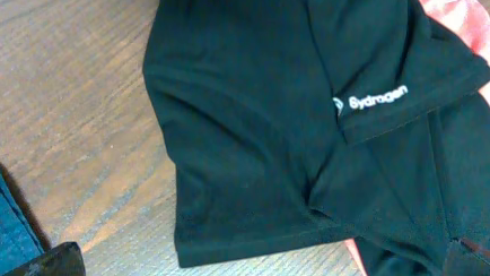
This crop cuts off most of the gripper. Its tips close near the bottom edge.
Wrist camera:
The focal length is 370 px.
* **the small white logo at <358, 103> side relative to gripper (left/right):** right
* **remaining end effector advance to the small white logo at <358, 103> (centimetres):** 22
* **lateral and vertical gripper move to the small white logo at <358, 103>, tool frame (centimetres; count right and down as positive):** [8, 3]
